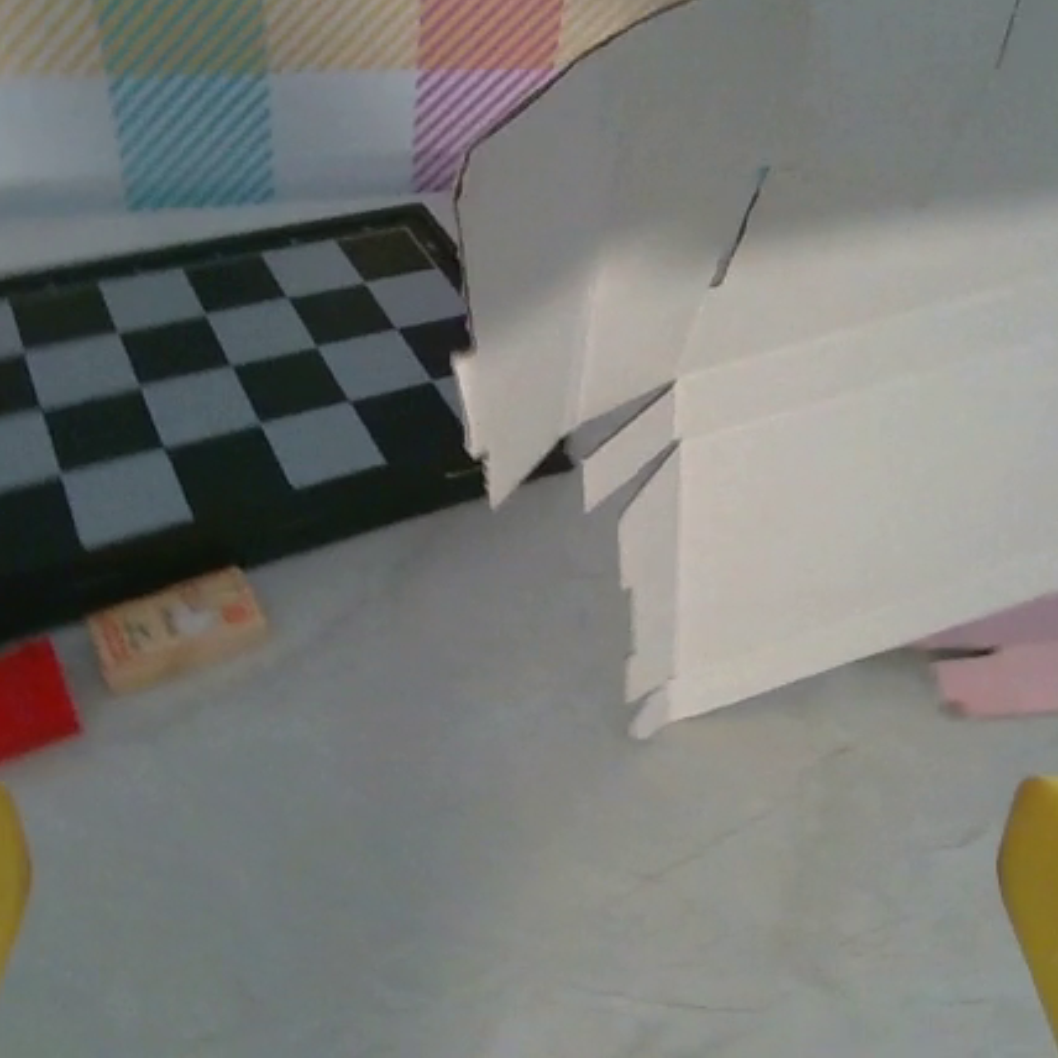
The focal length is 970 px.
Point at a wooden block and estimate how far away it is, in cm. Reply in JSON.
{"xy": [203, 619], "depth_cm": 36.5}
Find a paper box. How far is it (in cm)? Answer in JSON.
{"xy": [923, 223], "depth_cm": 21.9}
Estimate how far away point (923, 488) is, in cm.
30.4
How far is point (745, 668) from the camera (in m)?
0.353
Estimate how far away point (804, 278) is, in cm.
22.3
